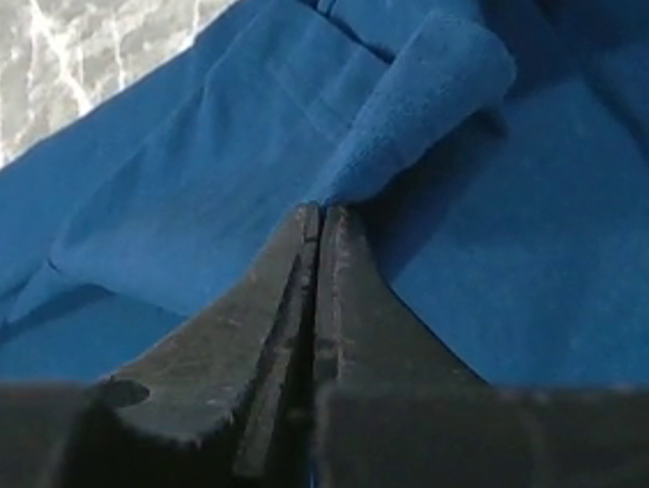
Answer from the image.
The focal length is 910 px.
[INFO] camera-to-pixel (548, 65) distance: 24.1 cm
[INFO] camera-to-pixel (298, 113) distance: 28.6 cm
[INFO] camera-to-pixel (118, 222) distance: 33.6 cm
[INFO] camera-to-pixel (113, 136) distance: 35.8 cm
[INFO] camera-to-pixel (413, 355) distance: 8.8 cm
